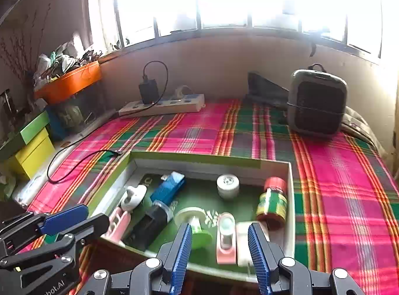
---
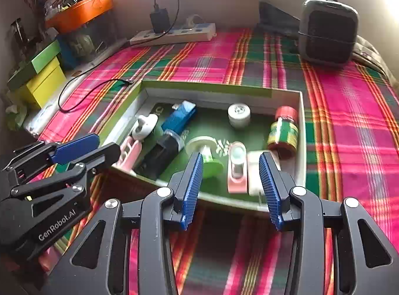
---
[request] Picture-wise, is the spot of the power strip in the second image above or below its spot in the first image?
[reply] Above
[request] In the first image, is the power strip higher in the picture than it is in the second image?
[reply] No
